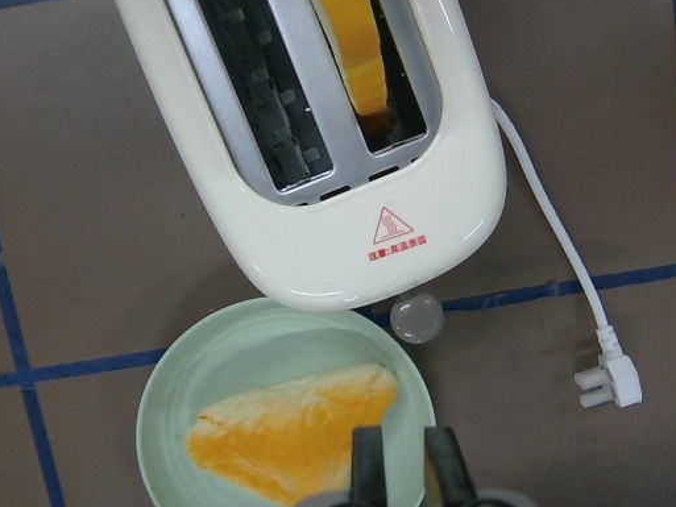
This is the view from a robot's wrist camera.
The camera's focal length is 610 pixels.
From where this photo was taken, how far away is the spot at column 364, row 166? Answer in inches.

10.0 inches or so.

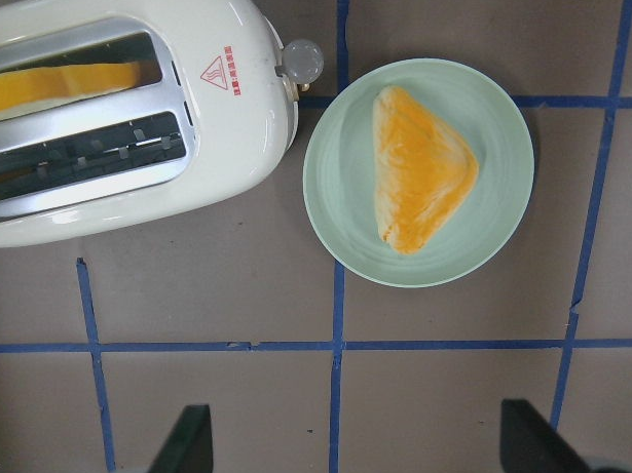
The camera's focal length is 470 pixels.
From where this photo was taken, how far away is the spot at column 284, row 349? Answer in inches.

18.8 inches or so.

